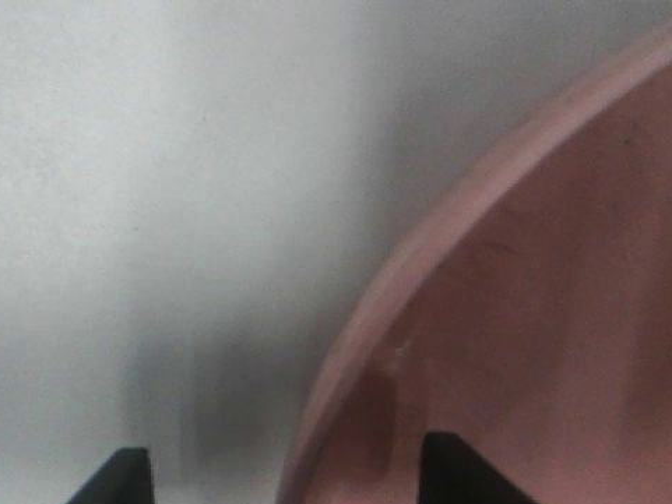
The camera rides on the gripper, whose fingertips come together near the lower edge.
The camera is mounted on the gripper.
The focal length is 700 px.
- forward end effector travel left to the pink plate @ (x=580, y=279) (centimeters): 1
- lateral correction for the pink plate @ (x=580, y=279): right
